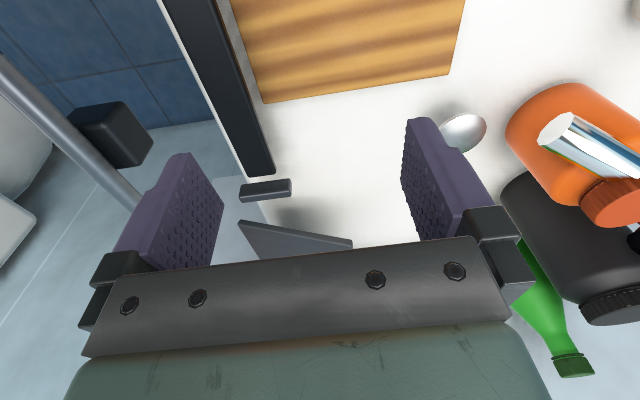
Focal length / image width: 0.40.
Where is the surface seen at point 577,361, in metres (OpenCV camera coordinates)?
(0.283, 0.177, 0.294)

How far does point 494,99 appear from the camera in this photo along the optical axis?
0.919ft

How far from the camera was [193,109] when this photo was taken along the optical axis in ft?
3.923

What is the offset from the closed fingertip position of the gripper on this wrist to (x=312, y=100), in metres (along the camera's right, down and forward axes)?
(0.000, -0.085, 0.141)

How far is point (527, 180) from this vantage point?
352 millimetres

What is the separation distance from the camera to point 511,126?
0.958 ft

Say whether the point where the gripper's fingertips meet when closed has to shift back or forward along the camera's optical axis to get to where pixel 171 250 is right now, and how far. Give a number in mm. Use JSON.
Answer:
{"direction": "back", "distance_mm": 33}

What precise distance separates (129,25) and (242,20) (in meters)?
1.067

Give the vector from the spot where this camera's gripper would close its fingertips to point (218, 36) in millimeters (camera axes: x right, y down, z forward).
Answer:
(-65, -102, 63)

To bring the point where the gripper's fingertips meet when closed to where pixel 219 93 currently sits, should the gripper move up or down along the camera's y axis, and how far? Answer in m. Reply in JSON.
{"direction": "up", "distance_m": 0.074}

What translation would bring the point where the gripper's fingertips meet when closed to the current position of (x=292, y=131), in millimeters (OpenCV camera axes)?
(-23, -60, 168)

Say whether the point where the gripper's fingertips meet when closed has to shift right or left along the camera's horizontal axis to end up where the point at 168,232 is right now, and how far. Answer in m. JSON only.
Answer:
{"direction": "left", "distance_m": 0.047}

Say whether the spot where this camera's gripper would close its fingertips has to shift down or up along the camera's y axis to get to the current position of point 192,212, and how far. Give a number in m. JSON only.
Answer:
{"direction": "down", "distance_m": 0.021}

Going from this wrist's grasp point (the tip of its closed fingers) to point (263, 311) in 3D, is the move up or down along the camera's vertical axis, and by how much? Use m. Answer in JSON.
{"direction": "down", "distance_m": 0.041}

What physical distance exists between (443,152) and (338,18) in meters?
0.175

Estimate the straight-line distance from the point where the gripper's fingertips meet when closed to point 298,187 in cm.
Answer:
23.7

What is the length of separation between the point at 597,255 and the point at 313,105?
328 millimetres

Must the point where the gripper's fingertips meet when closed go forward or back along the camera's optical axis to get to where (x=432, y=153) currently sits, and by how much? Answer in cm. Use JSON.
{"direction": "back", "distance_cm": 3.4}

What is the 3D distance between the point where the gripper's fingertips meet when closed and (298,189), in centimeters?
24.0

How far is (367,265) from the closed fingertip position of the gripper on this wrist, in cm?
7.5
